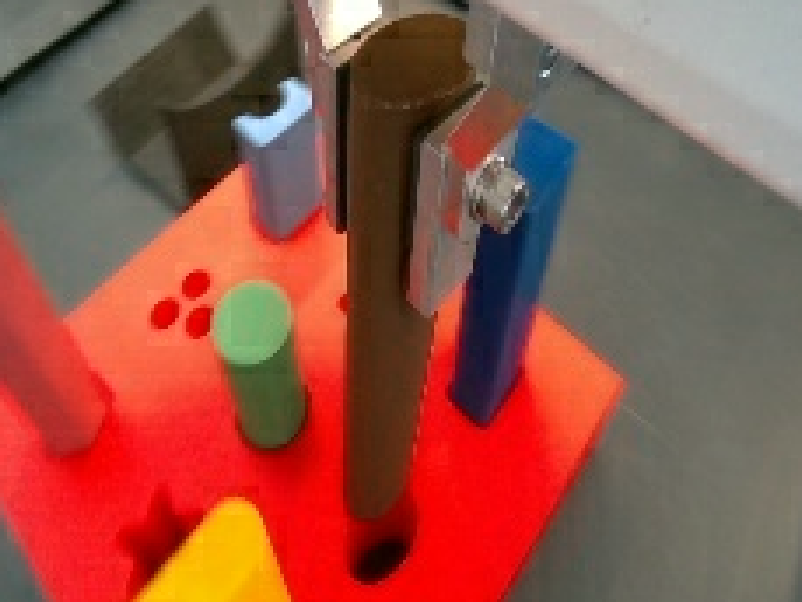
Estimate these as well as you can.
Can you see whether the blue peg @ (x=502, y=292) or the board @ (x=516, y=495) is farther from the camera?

board

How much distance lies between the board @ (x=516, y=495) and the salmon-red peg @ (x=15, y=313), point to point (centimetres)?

20.6

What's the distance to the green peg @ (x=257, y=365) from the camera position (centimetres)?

21.1

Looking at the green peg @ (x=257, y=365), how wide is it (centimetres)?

2.9

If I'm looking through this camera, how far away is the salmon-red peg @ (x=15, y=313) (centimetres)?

20.0

